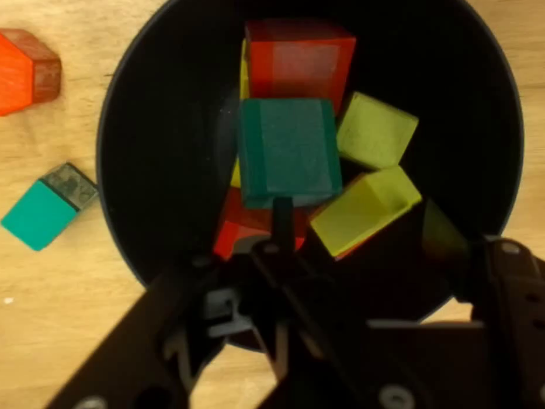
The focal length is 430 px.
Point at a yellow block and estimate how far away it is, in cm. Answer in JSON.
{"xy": [360, 214], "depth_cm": 19.4}
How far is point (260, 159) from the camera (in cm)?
16.3
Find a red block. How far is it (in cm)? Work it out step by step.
Position in the image: (305, 63)
Opposite edges: (247, 52), (349, 70)
Span in the image = √((349 − 247)² + (70 − 52)²) = 104 px
Physical span ≈ 4.1 cm
Depth = focal length × physical span ÷ span in the image = 430 × 4.1 ÷ 104 = 17.0 cm
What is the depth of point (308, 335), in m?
0.084
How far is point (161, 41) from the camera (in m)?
0.165
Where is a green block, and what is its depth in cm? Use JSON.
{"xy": [291, 152], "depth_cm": 16.4}
